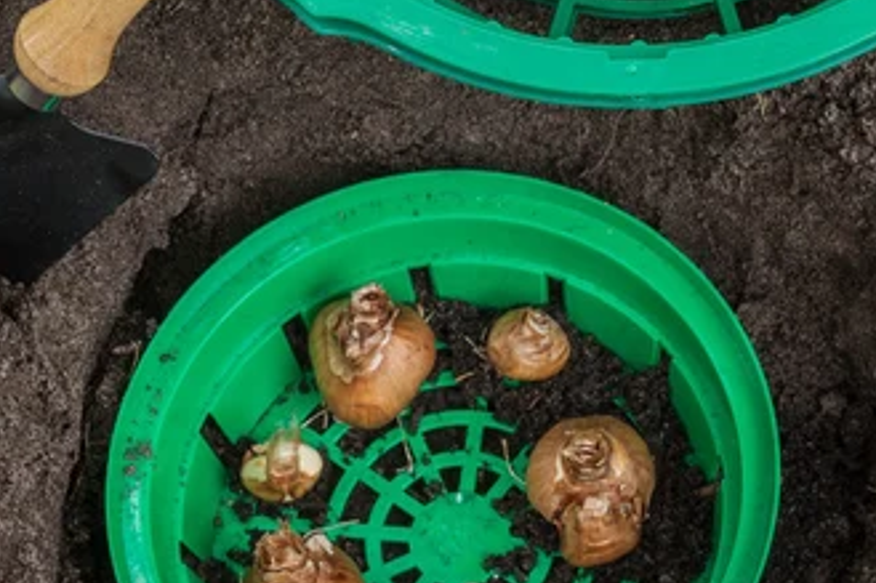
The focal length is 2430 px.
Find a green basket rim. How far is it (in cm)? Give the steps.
Position in the image: (318, 240)
Endpoints: (110, 539), (765, 395)
Span in pixels = √((765 - 110)² + (539 - 395)²) = 671 px
Real span ≈ 23.4 cm
Depth = focal length × real span / span in pixels = 2430 × 23.4 / 671 = 84.7 cm
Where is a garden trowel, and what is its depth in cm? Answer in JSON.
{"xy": [57, 57], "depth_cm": 75.4}
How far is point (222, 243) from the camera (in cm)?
88.2
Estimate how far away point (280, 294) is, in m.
0.872
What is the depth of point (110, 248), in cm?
84.7
